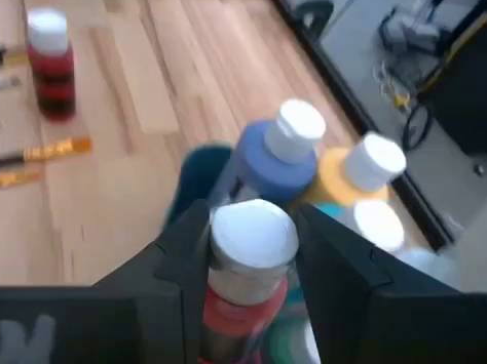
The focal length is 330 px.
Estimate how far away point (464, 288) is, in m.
0.258
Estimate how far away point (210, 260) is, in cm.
9.3
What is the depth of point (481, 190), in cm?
191.6
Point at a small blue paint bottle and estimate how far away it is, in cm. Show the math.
Pixel: (269, 170)
Opposite edges: (238, 143), (310, 182)
Apparent size = √((310 - 238)² + (182 - 143)²) = 82 px
True size ≈ 4.7 cm
Depth = focal length · true size / apparent size = 330 · 4.7 / 82 = 18.9 cm
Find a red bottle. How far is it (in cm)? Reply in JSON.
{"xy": [48, 45], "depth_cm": 25.3}
